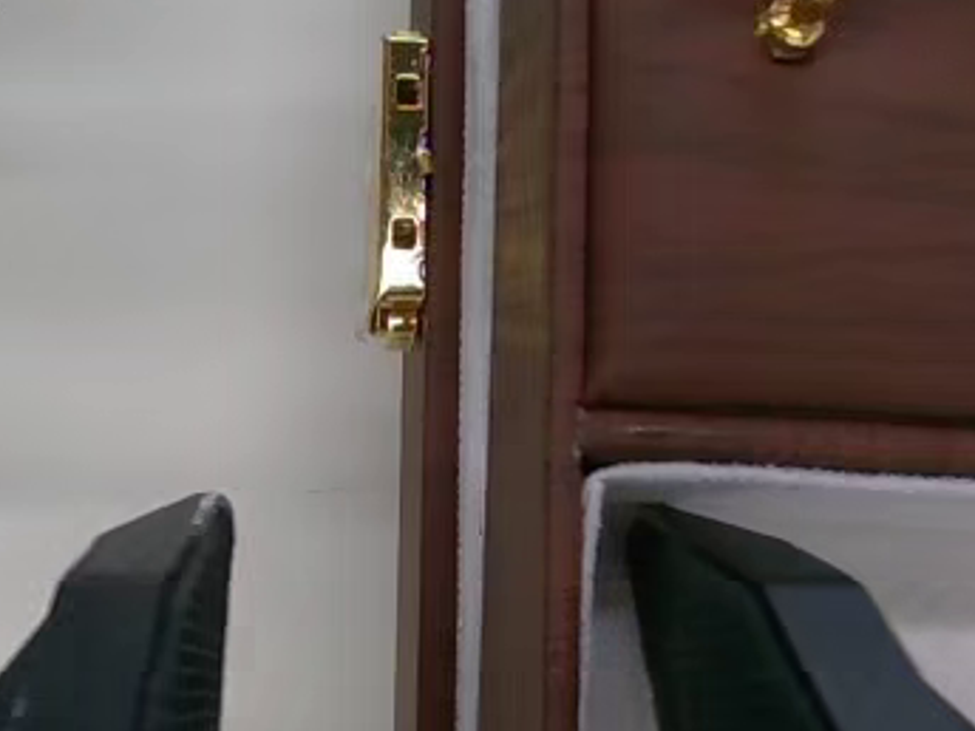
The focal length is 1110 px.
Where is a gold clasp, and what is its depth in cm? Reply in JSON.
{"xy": [398, 245], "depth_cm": 11.4}
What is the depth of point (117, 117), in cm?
18.2
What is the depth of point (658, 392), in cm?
8.5
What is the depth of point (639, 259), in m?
0.09
